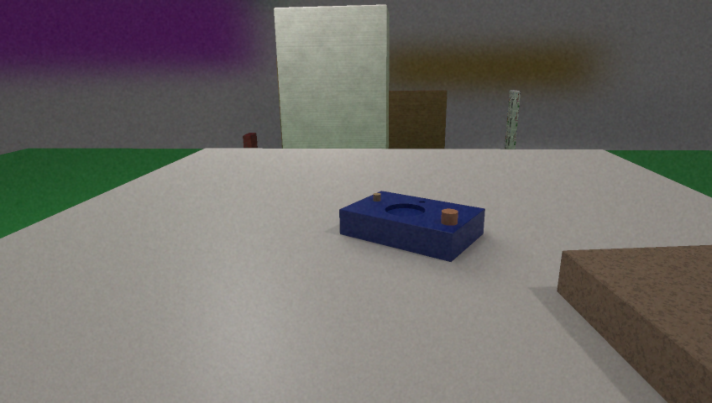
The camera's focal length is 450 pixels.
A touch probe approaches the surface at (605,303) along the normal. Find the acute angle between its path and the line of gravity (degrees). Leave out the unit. 90
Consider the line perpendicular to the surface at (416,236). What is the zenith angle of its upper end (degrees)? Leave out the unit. 90
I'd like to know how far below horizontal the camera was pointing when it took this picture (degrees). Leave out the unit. 17
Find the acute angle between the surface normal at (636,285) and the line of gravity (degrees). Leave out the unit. 0
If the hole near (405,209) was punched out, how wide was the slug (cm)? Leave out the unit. 4
